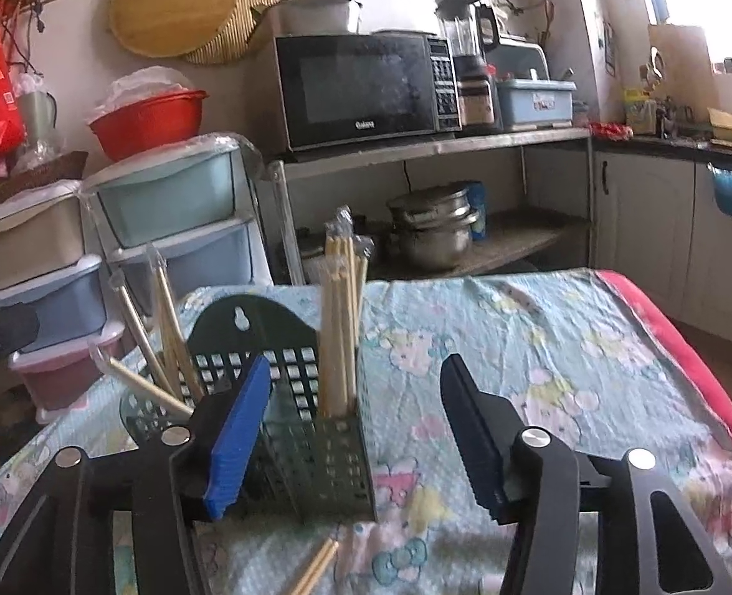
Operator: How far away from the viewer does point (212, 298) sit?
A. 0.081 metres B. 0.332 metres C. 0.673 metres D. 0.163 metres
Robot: C
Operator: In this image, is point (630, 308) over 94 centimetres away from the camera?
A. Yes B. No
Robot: B
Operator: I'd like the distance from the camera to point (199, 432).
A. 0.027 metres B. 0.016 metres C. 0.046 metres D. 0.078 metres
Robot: D
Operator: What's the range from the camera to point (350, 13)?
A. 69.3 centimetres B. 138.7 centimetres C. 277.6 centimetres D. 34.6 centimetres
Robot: A
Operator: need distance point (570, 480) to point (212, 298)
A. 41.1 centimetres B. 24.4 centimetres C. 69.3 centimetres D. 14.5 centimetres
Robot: C
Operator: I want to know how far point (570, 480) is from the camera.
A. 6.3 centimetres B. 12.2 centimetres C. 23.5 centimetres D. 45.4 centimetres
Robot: A
